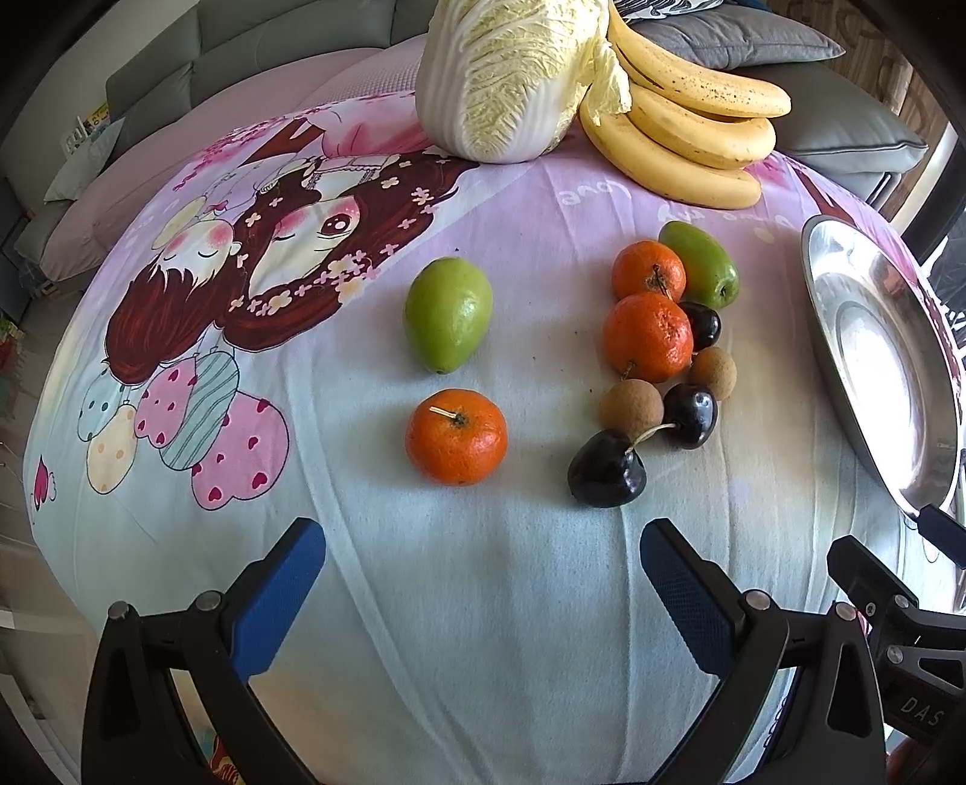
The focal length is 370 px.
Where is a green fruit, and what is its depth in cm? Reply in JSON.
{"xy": [451, 298], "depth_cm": 14.5}
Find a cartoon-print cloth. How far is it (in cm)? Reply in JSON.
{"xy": [236, 383], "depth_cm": 17.1}
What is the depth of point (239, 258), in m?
0.206
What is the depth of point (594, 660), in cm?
11.6
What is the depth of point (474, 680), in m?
0.116
